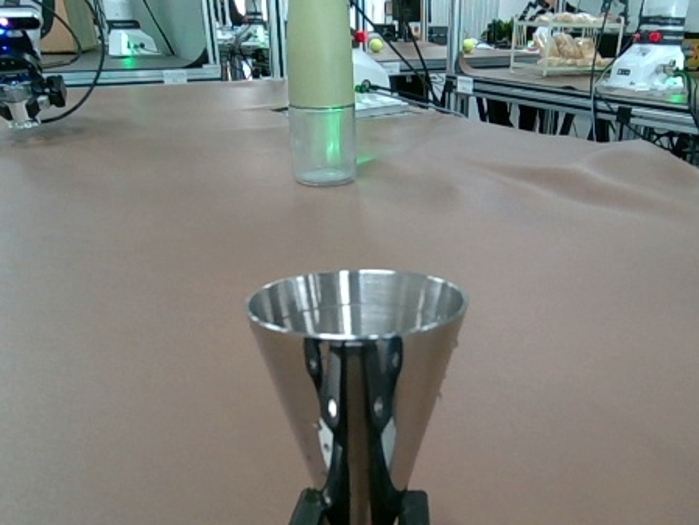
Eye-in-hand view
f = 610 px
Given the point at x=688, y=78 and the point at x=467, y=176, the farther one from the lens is the point at x=688, y=78.
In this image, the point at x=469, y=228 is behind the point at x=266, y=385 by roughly 224 mm.
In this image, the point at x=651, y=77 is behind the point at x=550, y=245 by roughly 1002 mm.
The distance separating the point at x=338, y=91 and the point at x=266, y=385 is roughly 413 mm.
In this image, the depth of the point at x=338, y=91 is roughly 643 mm.
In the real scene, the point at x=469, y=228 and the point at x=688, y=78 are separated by 1250 mm, point to point.
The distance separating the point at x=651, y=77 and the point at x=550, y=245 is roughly 1254 mm.
